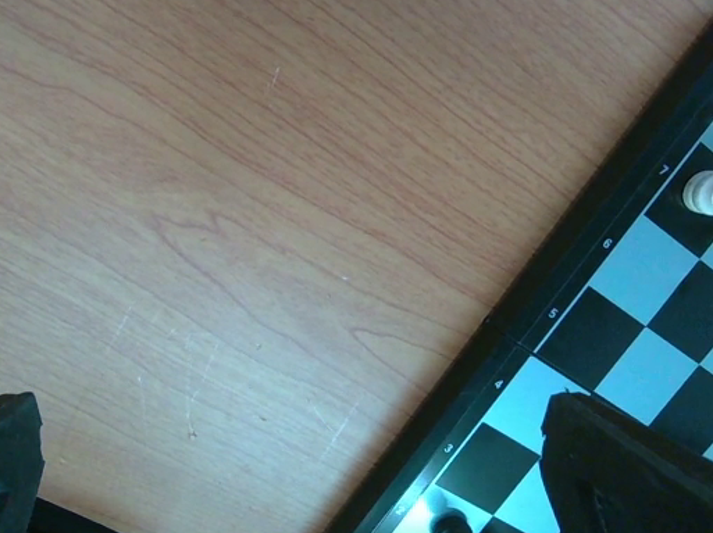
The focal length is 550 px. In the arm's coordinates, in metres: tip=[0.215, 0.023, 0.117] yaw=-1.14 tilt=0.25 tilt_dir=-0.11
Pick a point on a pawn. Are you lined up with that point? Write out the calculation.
Pawn: pixel (712, 190)
Spot straight below the gripper: (254, 265)
Offset right in the image ≈ 0.157 m
Offset up in the image ≈ 0.028 m
Image right, in the arm's axes = (cos(yaw), sin(yaw)) = (cos(-1.14), sin(-1.14)) = (0.418, -0.909)
Image up, in the arm's axes = (-sin(yaw), cos(yaw)) = (0.909, 0.418)
Move = offset right · image right + offset up · image up = 0.157 · (0.418, -0.909) + 0.028 · (0.909, 0.418) = (0.091, -0.131) m
Goal = tip + move = (0.215, 0.023) + (0.091, -0.131) = (0.306, -0.108) m
Distance to move = √(0.091² + (-0.131)²) = 0.160 m
Lined up (within 0.02 m)? 0.160 ≥ 0.02, so no
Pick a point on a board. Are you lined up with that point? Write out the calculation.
Board: pixel (621, 311)
Spot straight below the gripper: (254, 265)
Offset right in the image ≈ 0.137 m
Offset up in the image ≈ -0.019 m
Image right, in the arm's axes = (cos(yaw), sin(yaw)) = (cos(-1.14), sin(-1.14)) = (0.418, -0.909)
Image up, in the arm's axes = (-sin(yaw), cos(yaw)) = (0.909, 0.418)
Move = offset right · image right + offset up · image up = 0.137 · (0.418, -0.909) + (-0.019) · (0.909, 0.418) = (0.040, -0.132) m
Goal = tip + move = (0.215, 0.023) + (0.040, -0.132) = (0.255, -0.109) m
Distance to move = √(0.040² + (-0.132)²) = 0.138 m
Lined up (within 0.02 m)? 0.138 ≥ 0.02, so no
